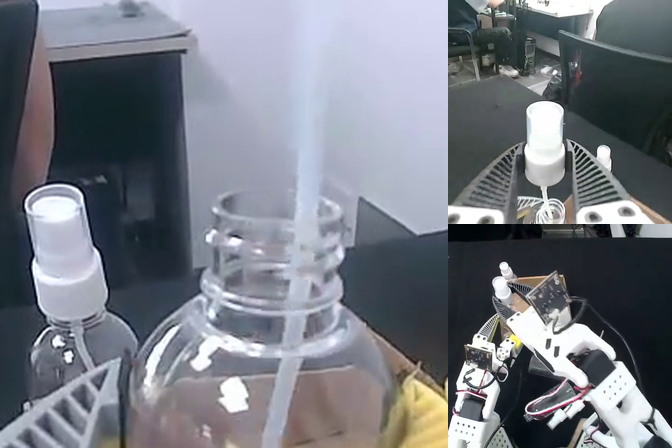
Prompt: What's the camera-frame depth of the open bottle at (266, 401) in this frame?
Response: Roughly 9.9 centimetres.

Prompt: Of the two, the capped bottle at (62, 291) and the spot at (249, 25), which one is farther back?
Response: The spot at (249, 25).

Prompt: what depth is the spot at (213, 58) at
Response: Roughly 161.1 centimetres.

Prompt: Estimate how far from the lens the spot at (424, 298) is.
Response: Roughly 49.8 centimetres.

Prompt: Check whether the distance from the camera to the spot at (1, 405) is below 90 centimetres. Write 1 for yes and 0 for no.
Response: 1

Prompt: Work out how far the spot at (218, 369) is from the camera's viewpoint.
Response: Roughly 10.2 centimetres.

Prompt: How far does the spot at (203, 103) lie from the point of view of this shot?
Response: Roughly 164.7 centimetres.

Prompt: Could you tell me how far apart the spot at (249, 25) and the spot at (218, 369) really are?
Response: Roughly 150.5 centimetres.

